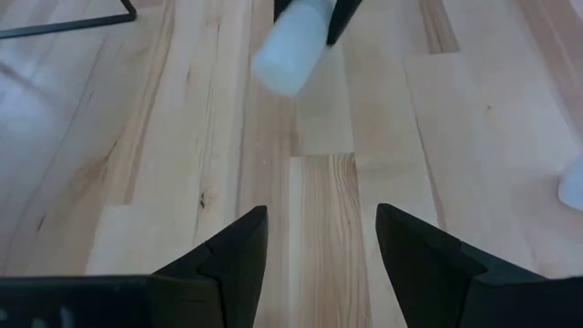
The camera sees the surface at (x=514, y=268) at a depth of 6.1 centimetres.
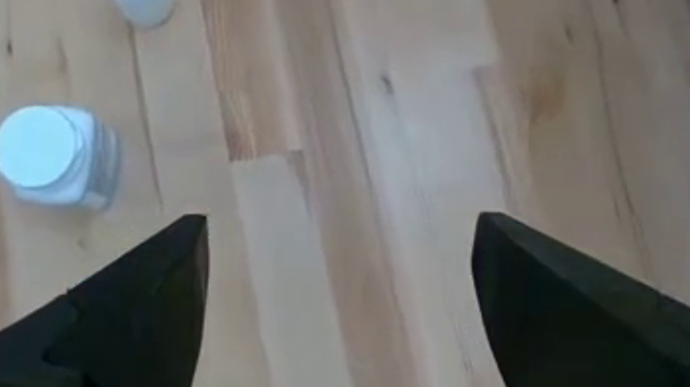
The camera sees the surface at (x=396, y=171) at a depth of 38.2 centimetres.
